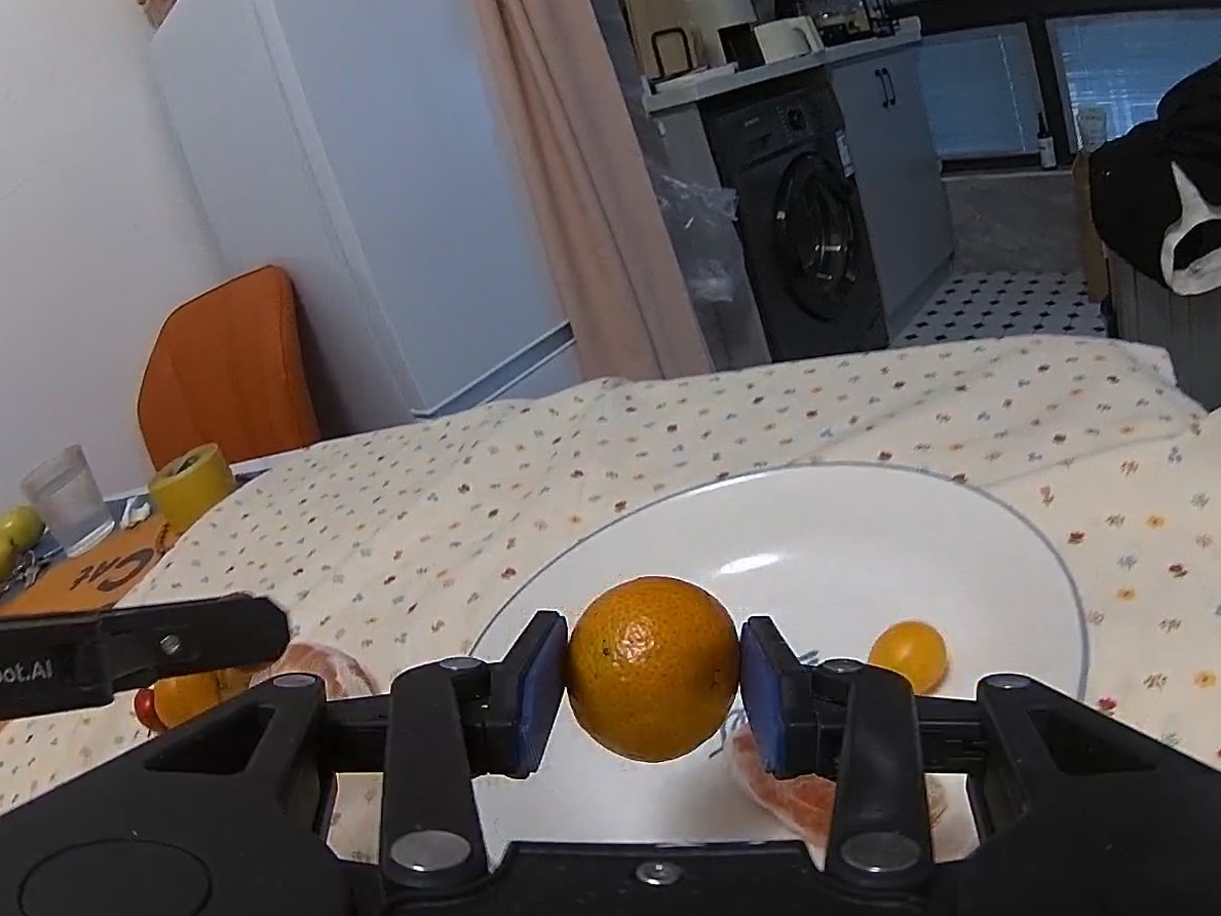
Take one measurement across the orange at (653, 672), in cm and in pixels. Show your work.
True span: about 3.5 cm
Endpoints: (653, 576), (653, 763)
Span in the image = 763 - 576 = 187 px
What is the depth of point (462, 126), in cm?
111.5
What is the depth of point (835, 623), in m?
0.27
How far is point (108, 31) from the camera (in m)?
1.04
